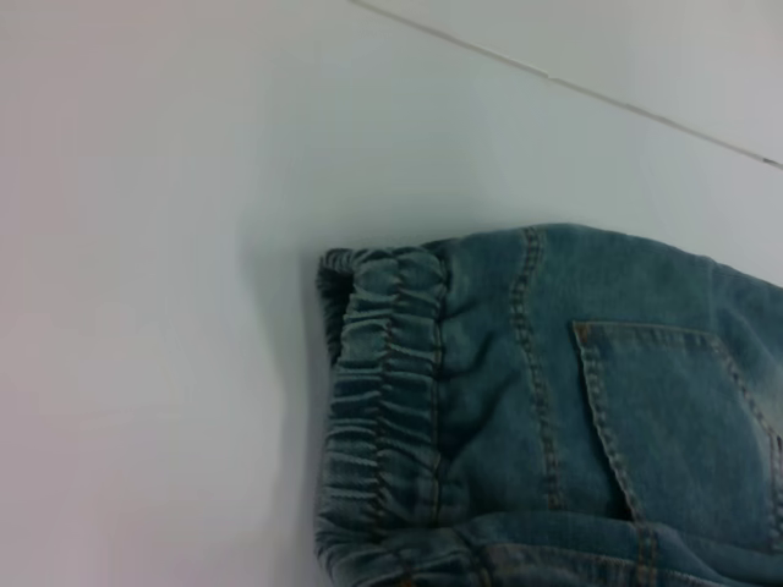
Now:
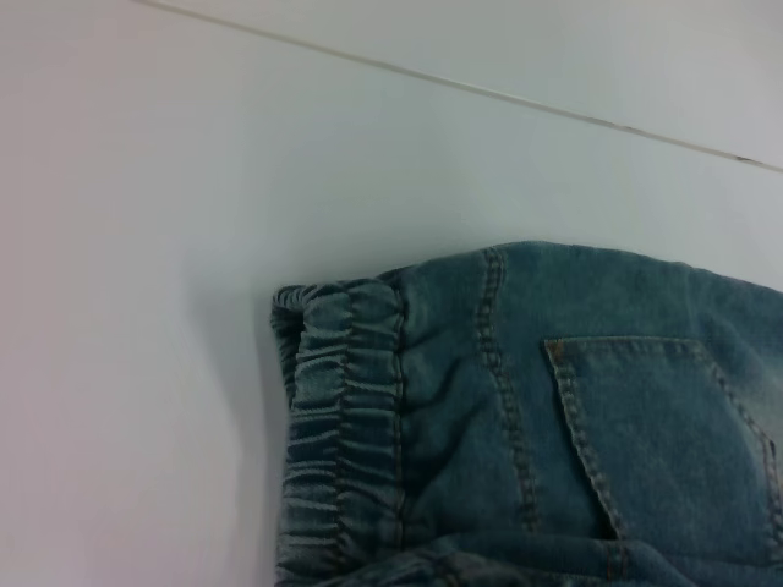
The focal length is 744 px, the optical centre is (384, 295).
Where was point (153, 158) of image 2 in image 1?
[214, 112]
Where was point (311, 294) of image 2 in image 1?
[362, 257]
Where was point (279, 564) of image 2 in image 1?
[320, 514]
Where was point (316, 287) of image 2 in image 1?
[367, 252]
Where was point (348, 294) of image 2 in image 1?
[396, 260]
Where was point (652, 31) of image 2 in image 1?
[688, 28]
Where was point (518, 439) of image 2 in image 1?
[544, 414]
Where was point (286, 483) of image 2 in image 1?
[330, 438]
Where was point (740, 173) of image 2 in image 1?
[763, 175]
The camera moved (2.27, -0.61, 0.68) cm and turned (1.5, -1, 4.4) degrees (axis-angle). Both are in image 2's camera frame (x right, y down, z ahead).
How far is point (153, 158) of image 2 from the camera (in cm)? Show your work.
Same point in image 1: (214, 112)
Lens distortion: small
With the camera's turn undone = (214, 112) rotated by (-1.5, 1, -4.4) degrees = (216, 146)
Parallax in x = 216 − 153 = 63 px
Pixels from centre = 216 − 384 = -168 px
Depth = (focal length × move right − pixels from centre × move ahead) / parallax = (744 × 2.27 − (-168) × 0.68) / 63 = (1688.88 − (-114.24)) / 63 = 1803.12 / 63 = 28.6 cm
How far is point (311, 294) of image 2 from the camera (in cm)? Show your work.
Same point in image 1: (362, 257)
Lens distortion: small
With the camera's turn undone = (362, 257) rotated by (-1.5, 1, -4.4) degrees = (373, 278)
Parallax in x = 373 − 311 = 62 px
Pixels from centre = 373 − 384 = -11 px
Depth = (focal length × move right − pixels from centre × move ahead) / parallax = (744 × 2.27 − (-11) × 0.68) / 62 = (1688.88 − (-7.48)) / 62 = 1696.36 / 62 = 27.4 cm
